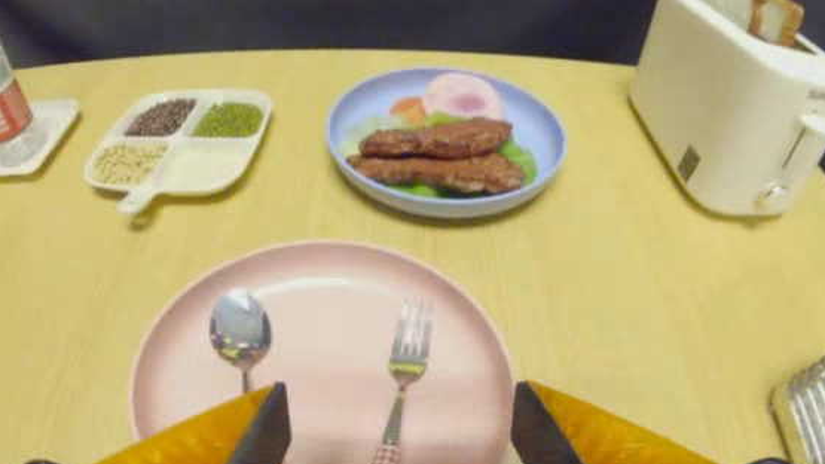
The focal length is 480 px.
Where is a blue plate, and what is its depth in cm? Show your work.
Location: (372, 97)
Edges: (327, 142), (565, 142)
Span in the image = 565 - 327 = 238 px
True span ≈ 20.8 cm
Depth = focal length × true span / span in the image = 480 × 20.8 / 238 = 41.9 cm
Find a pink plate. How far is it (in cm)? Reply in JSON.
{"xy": [332, 286], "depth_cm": 29.3}
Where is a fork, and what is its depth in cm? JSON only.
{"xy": [418, 313], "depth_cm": 27.8}
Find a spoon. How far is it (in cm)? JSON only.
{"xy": [240, 320], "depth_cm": 26.1}
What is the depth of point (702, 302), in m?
0.299
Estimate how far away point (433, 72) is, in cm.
48.4
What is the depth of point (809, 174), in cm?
32.4
